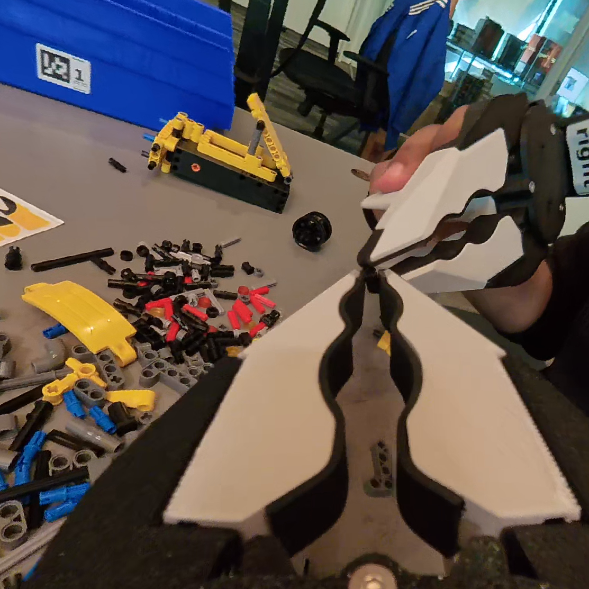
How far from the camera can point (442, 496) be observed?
6.3cm

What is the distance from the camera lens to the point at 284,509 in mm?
65

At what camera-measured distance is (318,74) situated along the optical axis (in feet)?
7.294

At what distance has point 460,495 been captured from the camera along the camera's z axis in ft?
0.201

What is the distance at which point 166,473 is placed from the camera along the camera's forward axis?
74mm

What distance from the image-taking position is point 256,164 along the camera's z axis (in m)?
0.417

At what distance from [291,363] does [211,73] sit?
1.408ft

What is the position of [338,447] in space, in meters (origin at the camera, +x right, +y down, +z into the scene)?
(0.008, 0.027, 0.073)

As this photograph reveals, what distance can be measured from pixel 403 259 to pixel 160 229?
234mm

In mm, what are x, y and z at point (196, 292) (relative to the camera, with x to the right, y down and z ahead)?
(-61, 0, 297)

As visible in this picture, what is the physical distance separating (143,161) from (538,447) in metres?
0.431

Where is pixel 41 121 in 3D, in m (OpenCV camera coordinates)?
(-0.212, -0.148, 0.430)

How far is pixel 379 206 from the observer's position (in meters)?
0.202

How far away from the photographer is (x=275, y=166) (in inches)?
17.39

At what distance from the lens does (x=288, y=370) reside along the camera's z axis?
92 mm
